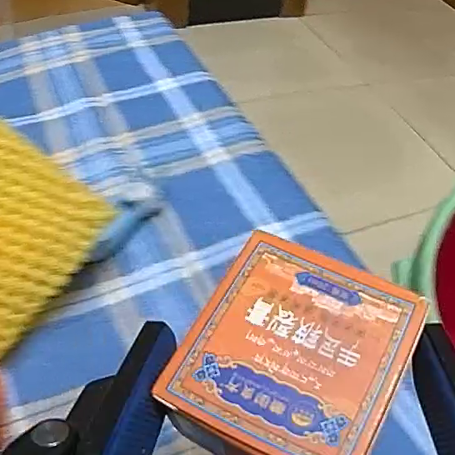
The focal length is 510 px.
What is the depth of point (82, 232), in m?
0.201
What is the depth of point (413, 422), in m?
0.201
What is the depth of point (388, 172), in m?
1.218
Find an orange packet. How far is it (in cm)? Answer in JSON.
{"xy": [284, 377], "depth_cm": 9.7}
